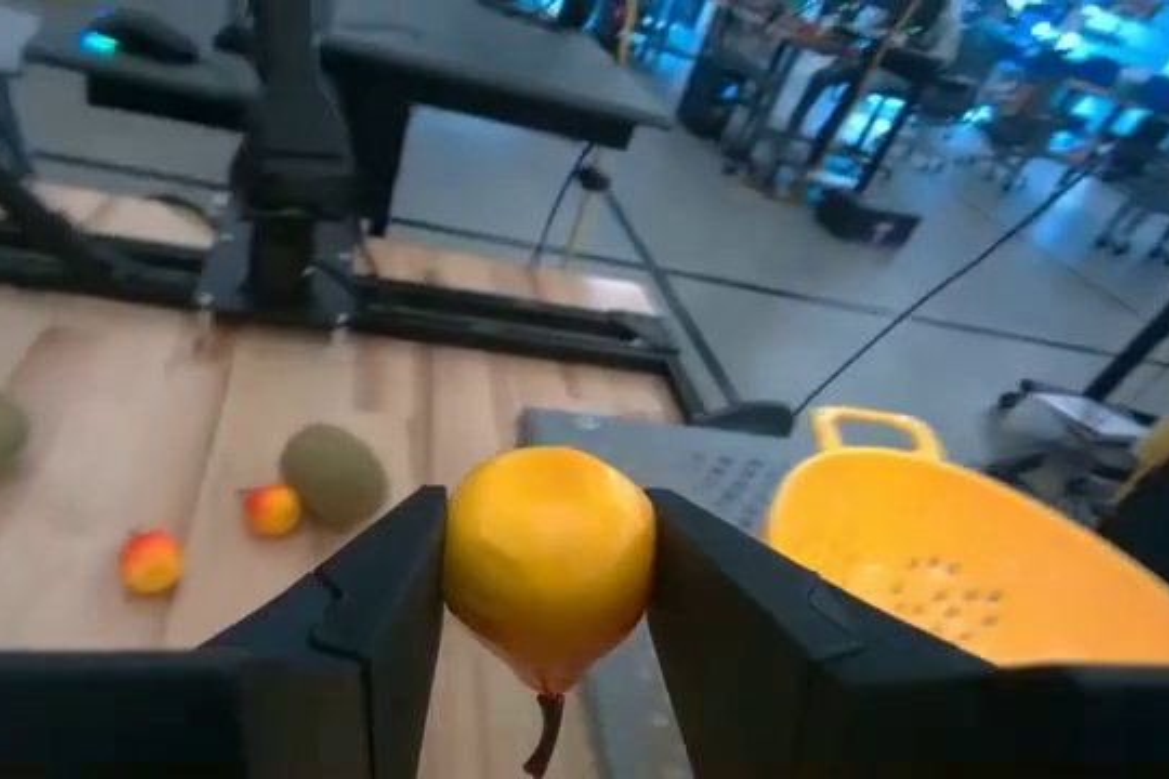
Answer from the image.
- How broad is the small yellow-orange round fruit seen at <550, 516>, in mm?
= 31
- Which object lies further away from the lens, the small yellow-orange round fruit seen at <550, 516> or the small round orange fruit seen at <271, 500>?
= small round orange fruit
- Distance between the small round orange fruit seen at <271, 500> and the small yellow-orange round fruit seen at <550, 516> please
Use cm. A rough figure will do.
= 35
